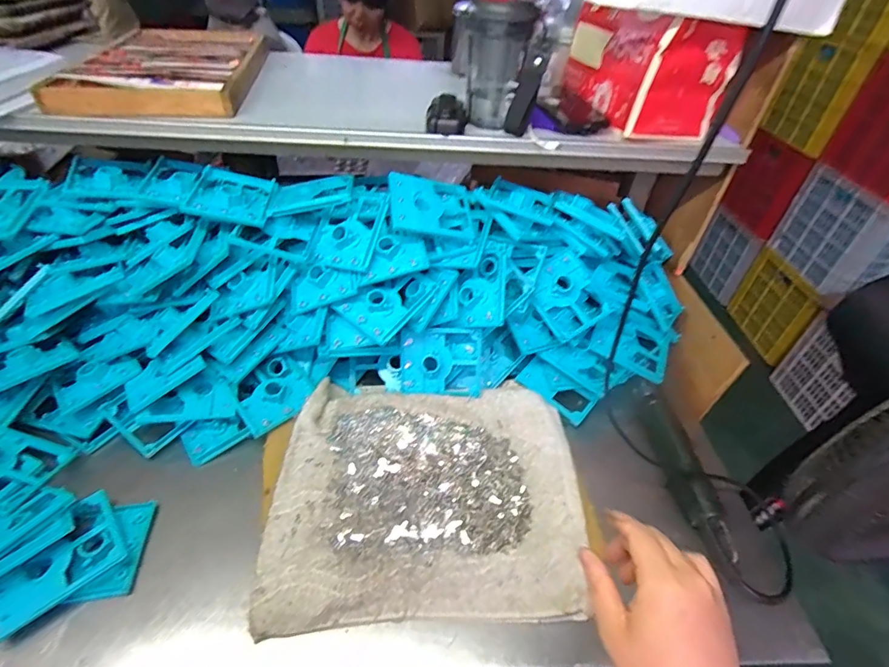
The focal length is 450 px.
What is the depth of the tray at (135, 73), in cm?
69.4
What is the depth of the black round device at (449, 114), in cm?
59.8
